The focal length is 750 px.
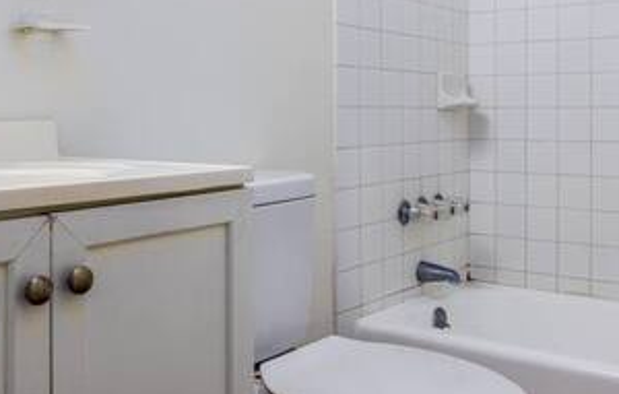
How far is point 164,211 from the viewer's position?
3.16 ft

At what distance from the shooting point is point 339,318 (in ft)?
6.85

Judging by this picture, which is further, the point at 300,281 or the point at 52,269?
the point at 300,281

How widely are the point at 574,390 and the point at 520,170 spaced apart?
3.07 feet

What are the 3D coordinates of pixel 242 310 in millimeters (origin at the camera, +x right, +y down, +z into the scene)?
(-89, 152, 1067)

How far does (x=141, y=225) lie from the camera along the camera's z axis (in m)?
0.94

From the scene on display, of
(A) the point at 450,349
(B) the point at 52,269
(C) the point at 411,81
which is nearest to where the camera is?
(B) the point at 52,269

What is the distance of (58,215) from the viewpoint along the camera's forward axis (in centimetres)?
85

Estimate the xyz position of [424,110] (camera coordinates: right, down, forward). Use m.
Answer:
(0.37, -0.28, 2.35)

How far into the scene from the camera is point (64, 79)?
138 centimetres

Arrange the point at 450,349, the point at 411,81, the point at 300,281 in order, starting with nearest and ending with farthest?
the point at 300,281 → the point at 450,349 → the point at 411,81

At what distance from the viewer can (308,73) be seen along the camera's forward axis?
1.94m

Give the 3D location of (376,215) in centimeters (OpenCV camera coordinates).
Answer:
(20, 5, 219)

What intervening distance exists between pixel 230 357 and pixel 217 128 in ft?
2.44

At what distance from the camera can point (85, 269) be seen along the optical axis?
87cm

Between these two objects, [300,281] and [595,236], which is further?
[595,236]

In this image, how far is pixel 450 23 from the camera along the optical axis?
246cm

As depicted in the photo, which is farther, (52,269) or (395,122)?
(395,122)

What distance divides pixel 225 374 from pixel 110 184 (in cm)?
32

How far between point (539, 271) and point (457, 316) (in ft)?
1.17

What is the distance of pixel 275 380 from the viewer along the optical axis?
1.46 meters

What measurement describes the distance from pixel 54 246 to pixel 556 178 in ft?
6.34

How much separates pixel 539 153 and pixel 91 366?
1.90 meters
